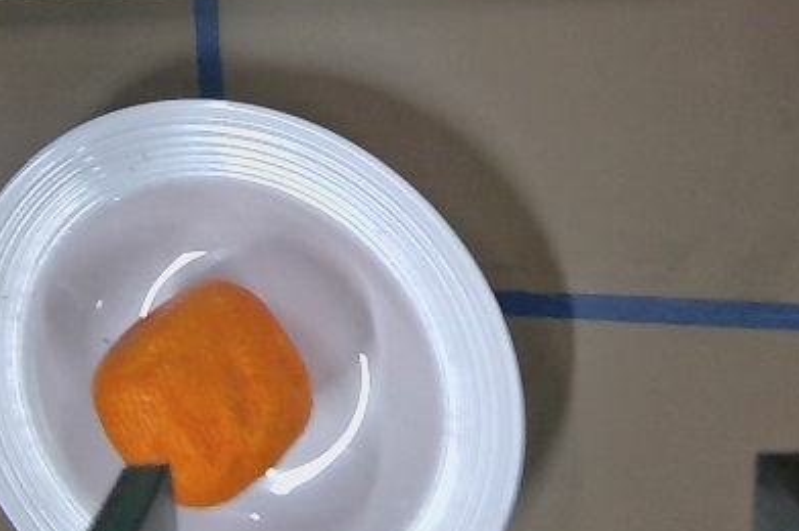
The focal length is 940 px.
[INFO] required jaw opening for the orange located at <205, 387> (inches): 2.8
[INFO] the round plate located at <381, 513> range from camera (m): 0.357
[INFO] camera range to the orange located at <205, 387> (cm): 31.8
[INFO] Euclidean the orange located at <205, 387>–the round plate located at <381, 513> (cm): 9.1
